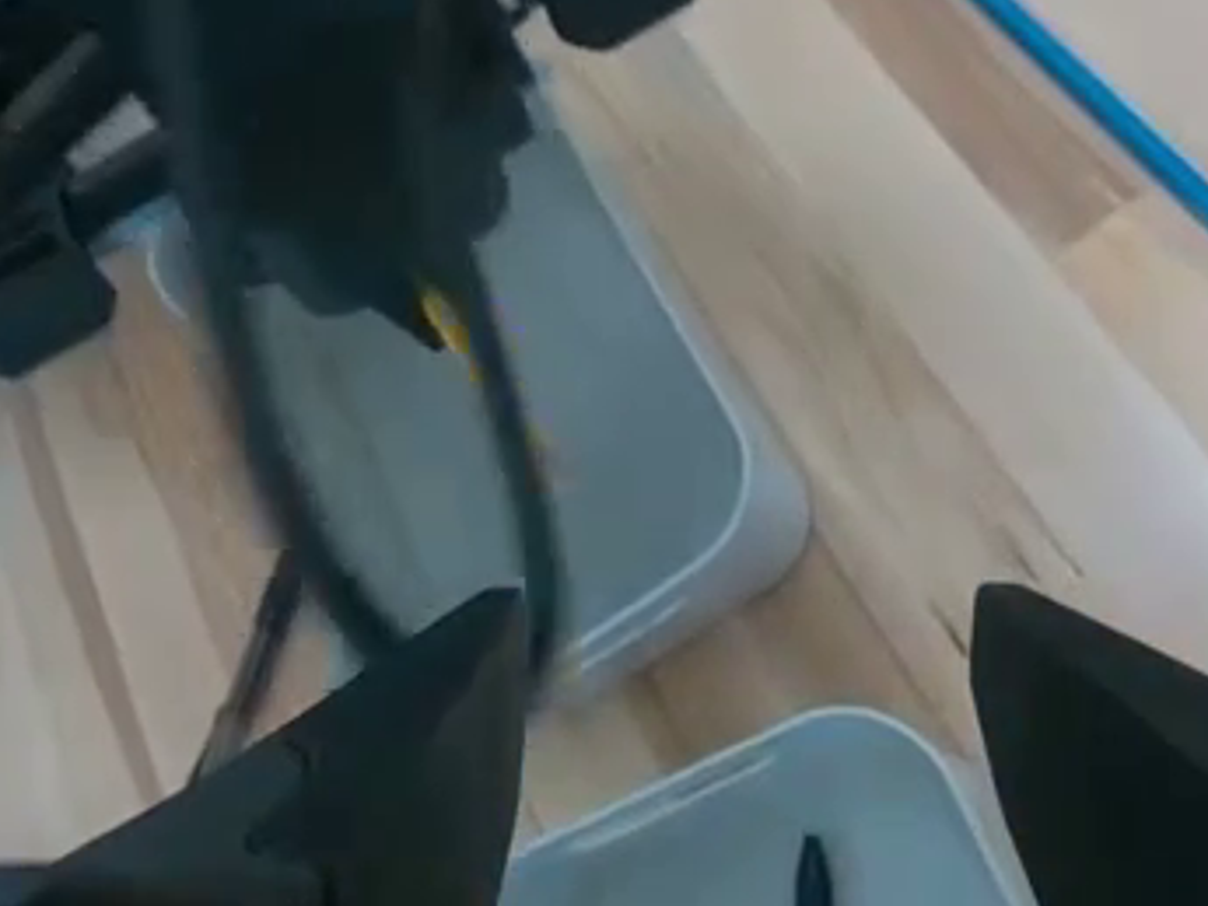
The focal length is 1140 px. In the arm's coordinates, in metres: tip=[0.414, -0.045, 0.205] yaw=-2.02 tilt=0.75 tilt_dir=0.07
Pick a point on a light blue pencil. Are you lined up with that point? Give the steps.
Light blue pencil: at (1146, 145)
Where the gripper would land if it went straight down: (1022, 697)
Offset right in the image ≈ 0.046 m
Offset up in the image ≈ 0.146 m
Image right, in the arm's axes = (cos(yaw), sin(yaw)) = (cos(-2.02), sin(-2.02)) = (-0.434, -0.901)
Image up, in the arm's axes = (-sin(yaw), cos(yaw)) = (0.901, -0.434)
Move = offset right * image right + offset up * image up = 0.046 * (-0.434, -0.901) + 0.146 * (0.901, -0.434) = (0.112, -0.105) m
Target = tip + move = (0.414, -0.045) + (0.112, -0.105) = (0.526, -0.150) m
Length of the move = sqrt(0.112^2 + (-0.105)^2) = 0.154 m
Lined up (within 0.02 m)? 0.154 >= 0.02, so no
